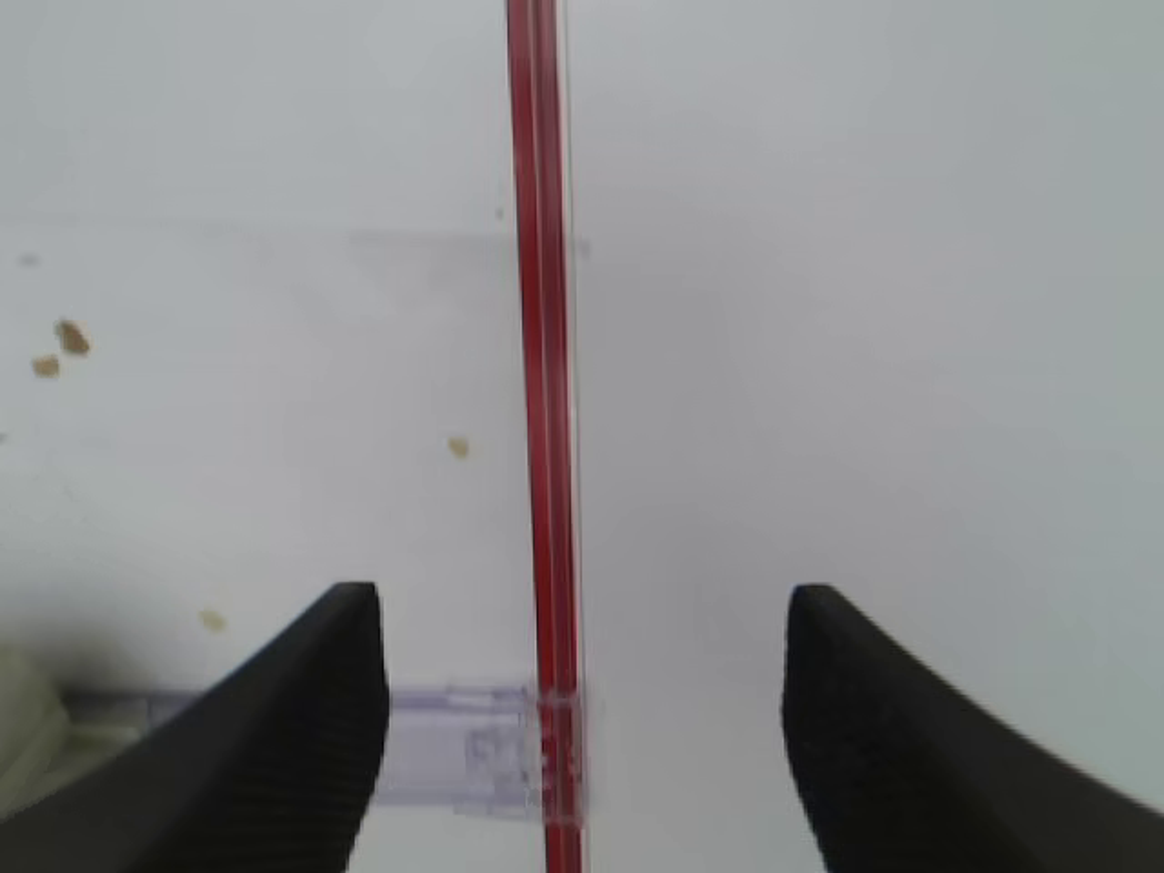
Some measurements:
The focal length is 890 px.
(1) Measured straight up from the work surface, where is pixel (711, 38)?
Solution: roughly 0.0 centimetres
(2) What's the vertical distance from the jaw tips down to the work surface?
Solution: roughly 10.0 centimetres
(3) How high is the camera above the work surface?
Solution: roughly 20.3 centimetres
